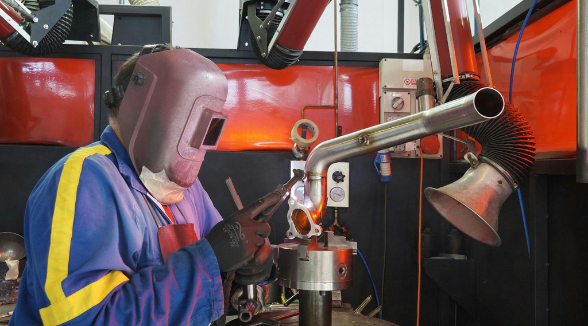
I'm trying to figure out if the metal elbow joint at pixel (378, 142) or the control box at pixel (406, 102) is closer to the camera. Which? The metal elbow joint
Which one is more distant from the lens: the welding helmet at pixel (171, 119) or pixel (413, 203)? Pixel (413, 203)
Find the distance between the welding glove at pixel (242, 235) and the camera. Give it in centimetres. Roughly 102 centimeters
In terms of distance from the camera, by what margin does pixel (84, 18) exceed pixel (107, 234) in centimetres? Roughly 105 centimeters
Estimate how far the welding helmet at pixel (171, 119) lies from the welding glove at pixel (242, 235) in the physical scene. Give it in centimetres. Roughly 28 centimeters
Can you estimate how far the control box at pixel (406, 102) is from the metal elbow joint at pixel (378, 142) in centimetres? Roughly 101 centimeters
